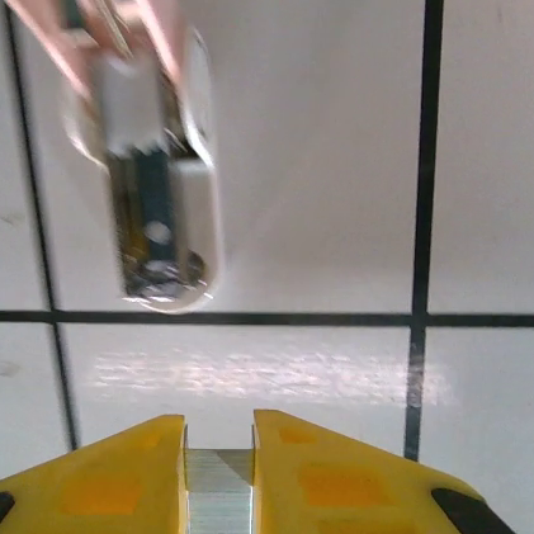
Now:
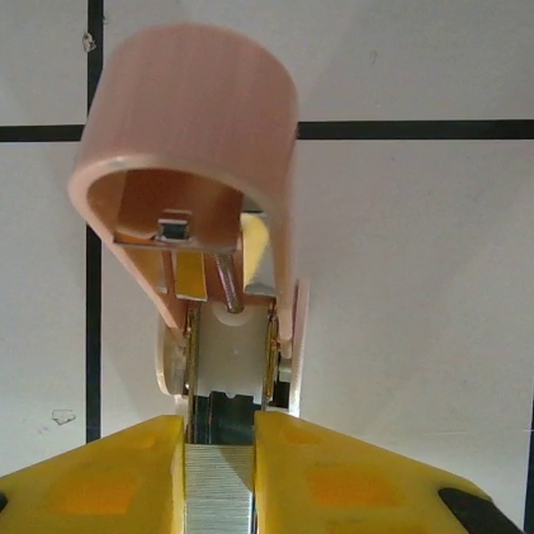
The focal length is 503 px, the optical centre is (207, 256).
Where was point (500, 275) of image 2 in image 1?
[386, 24]
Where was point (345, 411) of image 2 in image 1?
[257, 173]
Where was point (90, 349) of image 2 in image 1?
[26, 148]
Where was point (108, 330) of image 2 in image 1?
[39, 127]
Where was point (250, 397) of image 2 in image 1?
[158, 149]
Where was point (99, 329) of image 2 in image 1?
[31, 127]
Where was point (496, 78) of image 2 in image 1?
out of view
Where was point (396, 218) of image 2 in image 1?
out of view
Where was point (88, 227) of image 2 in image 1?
[5, 27]
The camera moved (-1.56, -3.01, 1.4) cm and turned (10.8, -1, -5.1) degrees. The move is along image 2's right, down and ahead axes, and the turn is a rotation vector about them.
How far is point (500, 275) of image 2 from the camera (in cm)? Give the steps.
Same point in image 1: (386, 24)
Lens distortion: small
With the camera's turn undone = (386, 24) rotated by (-10.8, 1, 5.1) degrees = (399, 146)
Disparity in y = 146 − 275 = -129 px
Pixels from centre = 146 − 256 = -110 px
Depth = (focal length × move down − pixels from centre × move ahead) / disparity = (503 × (-3.01) − (-110) × 1.4) / (-129) = (-1514.03 − (-154)) / (-129) = -1360.03 / (-129) = 10.5 cm
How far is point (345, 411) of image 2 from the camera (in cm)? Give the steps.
Same point in image 1: (257, 173)
Lens distortion: small
With the camera's turn undone = (257, 173) rotated by (-10.8, 1, 5.1) degrees = (268, 273)
Disparity in y = 273 − 411 = -138 px
Pixels from centre = 273 − 256 = 17 px
Depth = (focal length × move down − pixels from centre × move ahead) / disparity = (503 × (-3.01) − 17 × 1.4) / (-138) = (-1514.03 − 23.8) / (-138) = -1537.83 / (-138) = 11.1 cm
